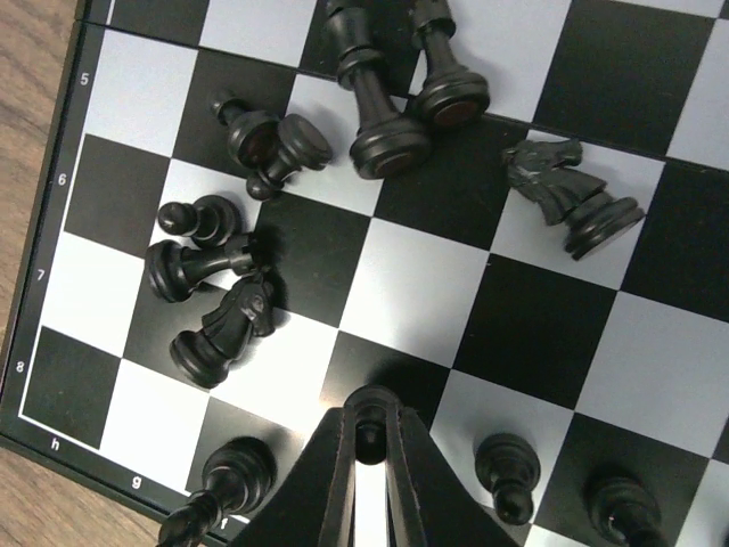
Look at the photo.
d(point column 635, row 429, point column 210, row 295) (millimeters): 117
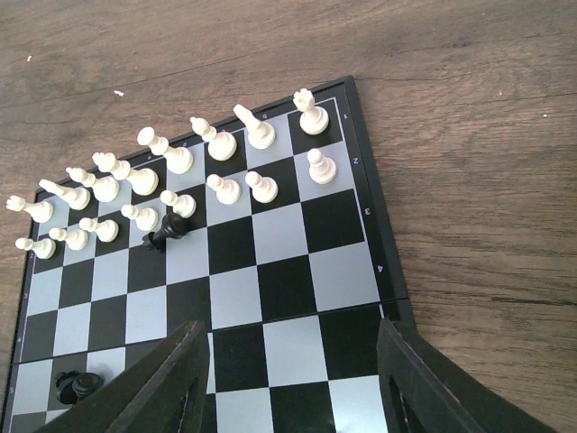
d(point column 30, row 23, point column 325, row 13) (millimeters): 407
